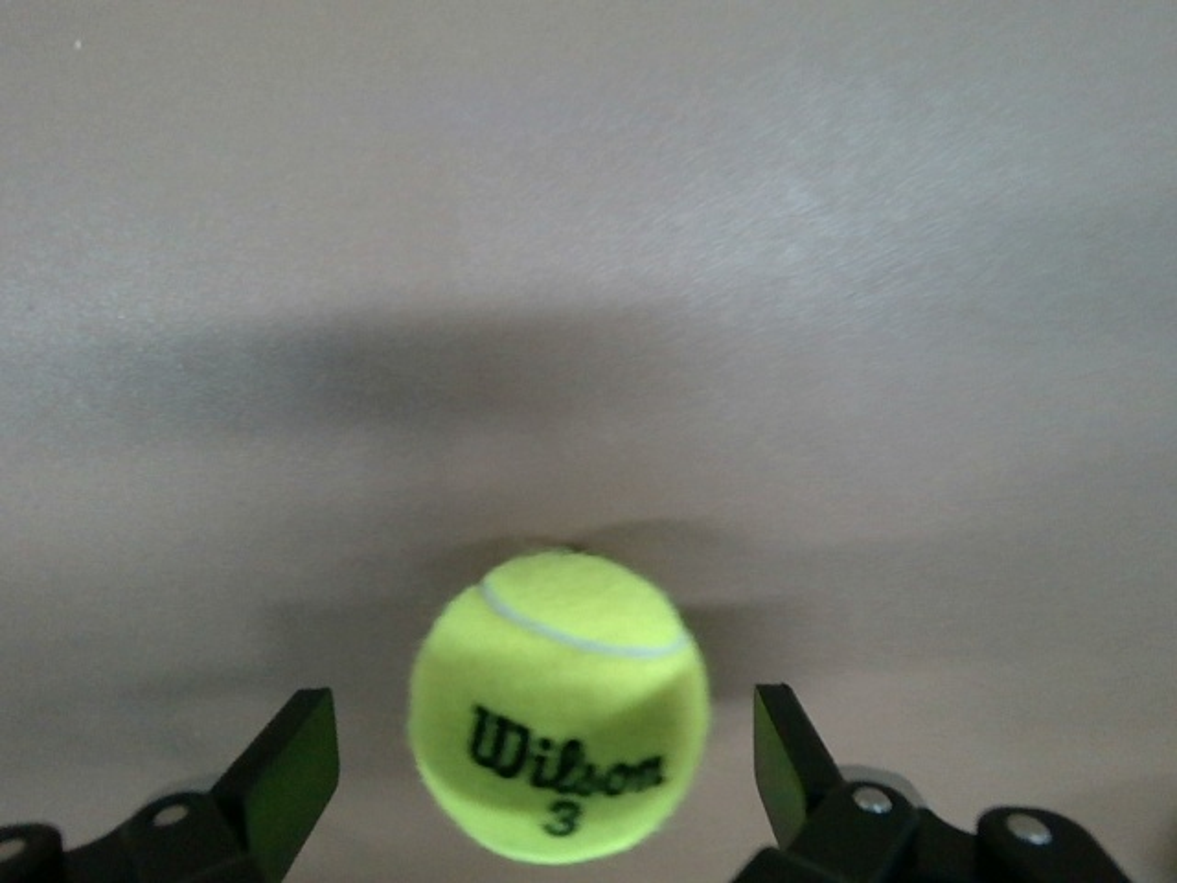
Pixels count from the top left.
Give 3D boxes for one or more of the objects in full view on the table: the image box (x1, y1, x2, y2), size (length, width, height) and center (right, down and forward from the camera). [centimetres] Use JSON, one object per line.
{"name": "yellow tennis ball", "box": [408, 550, 710, 865], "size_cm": [6.2, 5.4, 6.2], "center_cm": [-0.6, 5.4, 16.7]}

